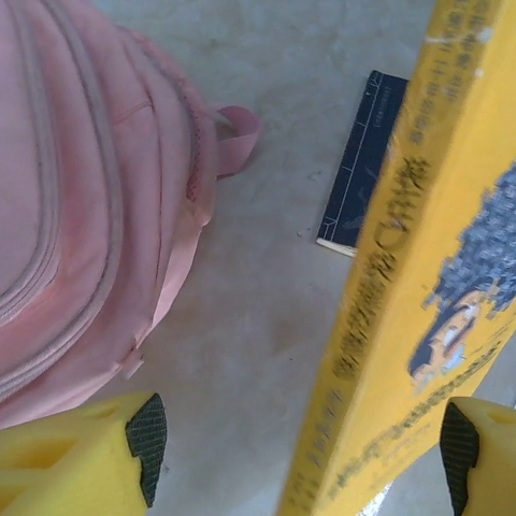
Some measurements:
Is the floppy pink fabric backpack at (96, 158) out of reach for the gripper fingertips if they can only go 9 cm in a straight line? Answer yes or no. Yes
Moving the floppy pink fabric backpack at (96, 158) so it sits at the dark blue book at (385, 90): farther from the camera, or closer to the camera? Farther
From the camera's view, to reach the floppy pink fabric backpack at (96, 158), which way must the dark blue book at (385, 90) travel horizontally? Left
